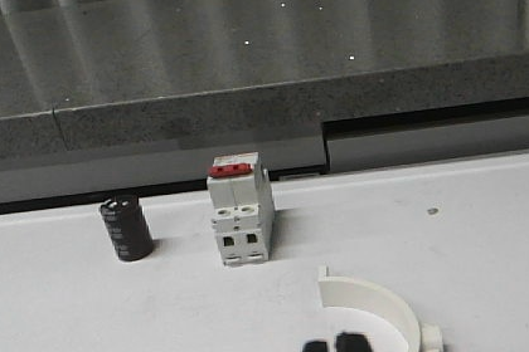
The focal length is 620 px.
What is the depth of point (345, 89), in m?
0.532
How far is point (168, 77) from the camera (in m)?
0.590
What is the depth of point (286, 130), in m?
0.571
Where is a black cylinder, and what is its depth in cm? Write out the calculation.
Pixel: (122, 213)
Endpoints: (115, 196), (138, 259)
Size in pixels = √((138 - 115)² + (259 - 196)²) = 67 px
Actual size ≈ 5.3 cm
Distance = focal length × actual size / size in pixels = 620 × 5.3 / 67 = 49.0 cm
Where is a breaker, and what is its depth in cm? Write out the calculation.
Pixel: (239, 190)
Endpoints: (235, 154), (248, 262)
Size in pixels = √((248 - 235)² + (262 - 154)²) = 109 px
Actual size ≈ 8.3 cm
Distance = focal length × actual size / size in pixels = 620 × 8.3 / 109 = 47.2 cm
